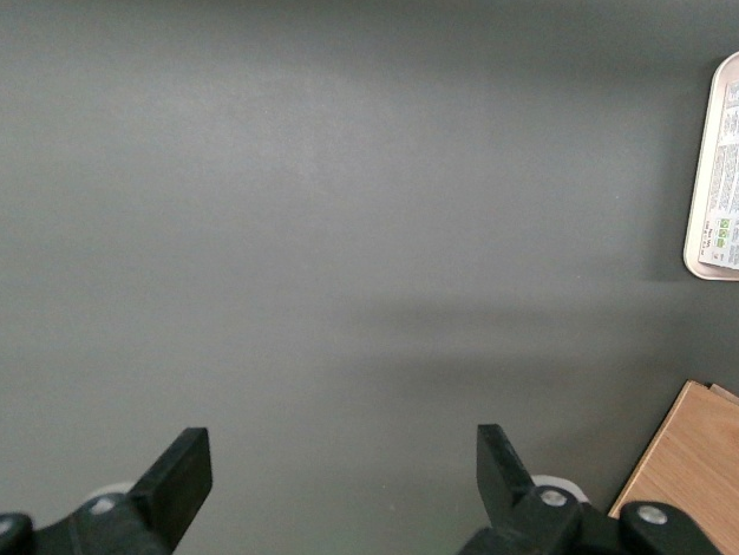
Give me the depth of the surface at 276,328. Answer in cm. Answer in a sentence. The estimated depth of the surface at 276,328 from the camera is 58.5 centimetres.
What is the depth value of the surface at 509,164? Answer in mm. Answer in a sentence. Relative to the camera, the surface at 509,164 sits at a depth of 544 millimetres.
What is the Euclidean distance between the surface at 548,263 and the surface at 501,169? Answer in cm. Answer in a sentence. The 3D distance between the surface at 548,263 and the surface at 501,169 comes to 13.1 centimetres.
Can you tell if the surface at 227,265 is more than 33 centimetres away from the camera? yes
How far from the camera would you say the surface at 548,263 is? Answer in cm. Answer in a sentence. Seen from the camera, the surface at 548,263 lies at a depth of 56.4 centimetres.
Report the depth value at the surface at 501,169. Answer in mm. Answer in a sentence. The surface at 501,169 lies at roughly 545 millimetres from the camera.
